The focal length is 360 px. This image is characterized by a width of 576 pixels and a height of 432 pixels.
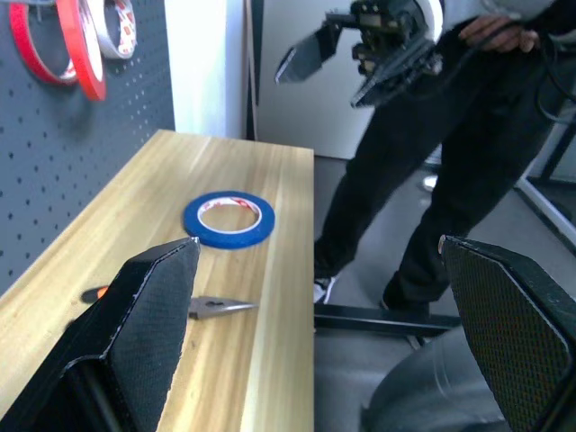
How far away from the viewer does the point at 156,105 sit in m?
0.60

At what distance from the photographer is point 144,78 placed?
1.819ft

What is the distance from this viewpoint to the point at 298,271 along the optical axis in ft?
1.26

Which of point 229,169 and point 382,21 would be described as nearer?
point 382,21

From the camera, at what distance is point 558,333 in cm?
5.9

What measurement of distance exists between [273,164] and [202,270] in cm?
26.1

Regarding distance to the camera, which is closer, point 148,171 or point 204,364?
point 204,364

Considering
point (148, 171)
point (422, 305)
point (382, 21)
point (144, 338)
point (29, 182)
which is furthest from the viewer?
point (422, 305)

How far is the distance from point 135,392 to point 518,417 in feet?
0.24

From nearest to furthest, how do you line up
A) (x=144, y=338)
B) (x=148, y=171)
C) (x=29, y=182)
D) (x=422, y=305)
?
(x=144, y=338)
(x=29, y=182)
(x=148, y=171)
(x=422, y=305)

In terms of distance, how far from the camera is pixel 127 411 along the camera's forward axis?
0.06m

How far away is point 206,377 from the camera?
277mm

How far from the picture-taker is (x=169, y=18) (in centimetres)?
61.7

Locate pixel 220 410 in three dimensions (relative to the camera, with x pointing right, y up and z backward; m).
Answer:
(-0.049, -0.142, -0.258)

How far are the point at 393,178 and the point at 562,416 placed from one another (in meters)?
0.81

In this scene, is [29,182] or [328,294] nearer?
[29,182]

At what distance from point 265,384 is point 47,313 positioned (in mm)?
199

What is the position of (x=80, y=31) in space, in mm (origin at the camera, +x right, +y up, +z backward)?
(-175, 158, -298)

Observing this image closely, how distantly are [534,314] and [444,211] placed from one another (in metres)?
0.86

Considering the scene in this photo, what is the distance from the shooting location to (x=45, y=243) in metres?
0.36

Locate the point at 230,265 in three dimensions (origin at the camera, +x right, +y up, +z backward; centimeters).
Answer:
(-6.0, -5.2, -37.8)

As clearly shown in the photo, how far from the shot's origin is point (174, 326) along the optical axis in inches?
3.32

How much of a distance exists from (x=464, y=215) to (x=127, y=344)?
2.928 feet
